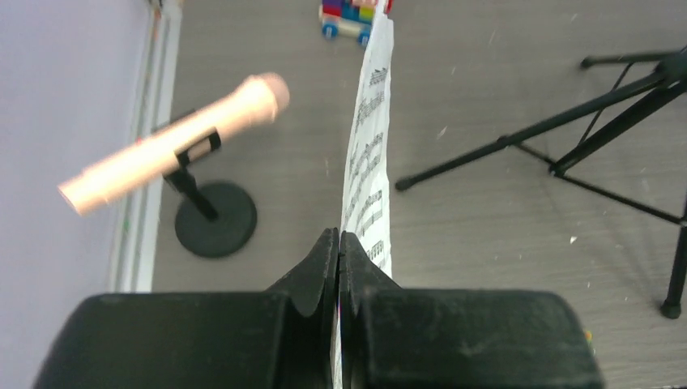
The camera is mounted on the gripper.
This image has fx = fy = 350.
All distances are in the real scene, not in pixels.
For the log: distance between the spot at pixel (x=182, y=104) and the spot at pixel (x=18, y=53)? 20.6 cm.
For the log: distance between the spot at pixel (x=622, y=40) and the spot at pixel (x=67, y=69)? 86.2 cm.
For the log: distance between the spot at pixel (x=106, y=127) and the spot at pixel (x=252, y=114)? 29.4 cm.
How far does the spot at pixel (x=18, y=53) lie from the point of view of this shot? 37.4 cm.
